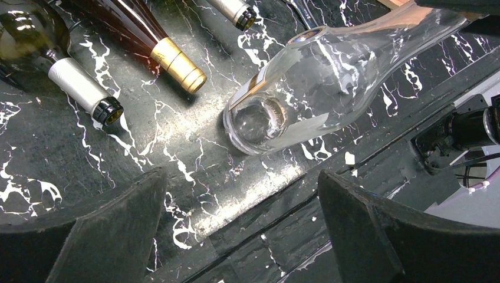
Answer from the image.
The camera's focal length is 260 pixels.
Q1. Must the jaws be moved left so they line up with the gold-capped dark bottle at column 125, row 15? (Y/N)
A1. Y

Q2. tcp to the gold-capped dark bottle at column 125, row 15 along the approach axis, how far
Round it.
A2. 0.20 meters ahead.

